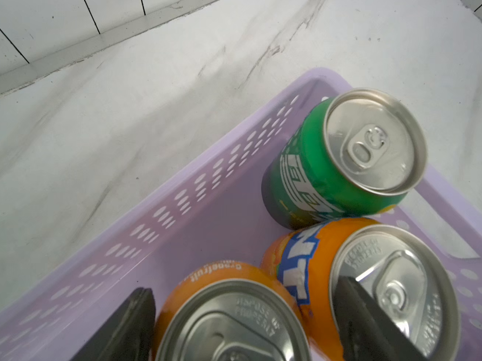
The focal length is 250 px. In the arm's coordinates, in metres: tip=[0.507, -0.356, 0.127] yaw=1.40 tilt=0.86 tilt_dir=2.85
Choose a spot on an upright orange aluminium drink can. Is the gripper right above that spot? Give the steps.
Upright orange aluminium drink can: pixel (231, 331)
Spot straight below the gripper: (230, 295)
Gap right in the image ≈ 0.000 m
Gap up in the image ≈ -0.009 m
Image right, in the arm's axes = (cos(yaw), sin(yaw)) = (cos(1.40), sin(1.40)) = (0.170, 0.985)
Image up, in the arm's axes = (-sin(yaw), cos(yaw)) = (-0.985, 0.170)
Move = gap right × image right + gap up × image up = 0.000 × (0.170, 0.985) + (-0.009) × (-0.985, 0.170) = (0.009, -0.002) m
Target = tip + move = (0.507, -0.356) + (0.009, -0.002) = (0.516, -0.358) m
Length of the move = √(0.009² + (-0.002)²) = 0.009 m
Lined up (within 0.02 m)? 0.009 < 0.02, so yes
